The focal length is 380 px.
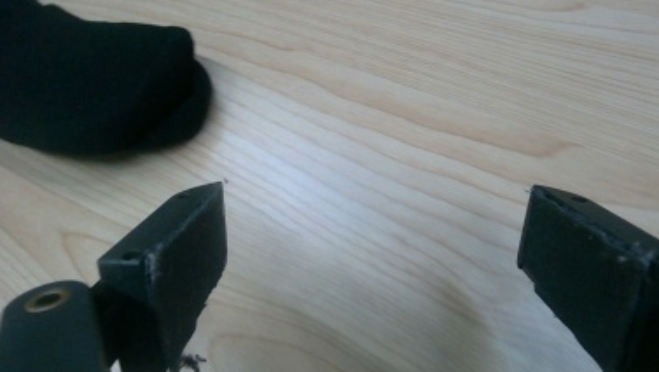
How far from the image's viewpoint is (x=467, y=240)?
5.18 inches

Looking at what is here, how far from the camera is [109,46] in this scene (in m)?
0.184

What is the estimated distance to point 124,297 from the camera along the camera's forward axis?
0.211 feet

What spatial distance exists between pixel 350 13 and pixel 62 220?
171mm

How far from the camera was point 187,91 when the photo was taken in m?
0.177

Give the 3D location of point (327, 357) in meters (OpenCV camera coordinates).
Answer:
(0.000, 0.052, 0.115)

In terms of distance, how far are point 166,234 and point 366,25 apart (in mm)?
169

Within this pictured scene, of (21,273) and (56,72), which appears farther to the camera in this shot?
(56,72)

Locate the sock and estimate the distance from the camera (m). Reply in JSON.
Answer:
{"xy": [72, 75], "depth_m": 0.177}

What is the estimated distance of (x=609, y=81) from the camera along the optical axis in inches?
6.53

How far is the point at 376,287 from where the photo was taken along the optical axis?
12.6cm

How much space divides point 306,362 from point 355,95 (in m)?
0.114

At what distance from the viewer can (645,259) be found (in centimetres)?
6.1

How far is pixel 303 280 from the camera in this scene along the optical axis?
0.129 metres

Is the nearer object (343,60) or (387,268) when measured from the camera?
(387,268)

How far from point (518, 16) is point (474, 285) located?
0.150 m

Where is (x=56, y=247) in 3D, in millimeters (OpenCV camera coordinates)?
(-103, 23, 144)
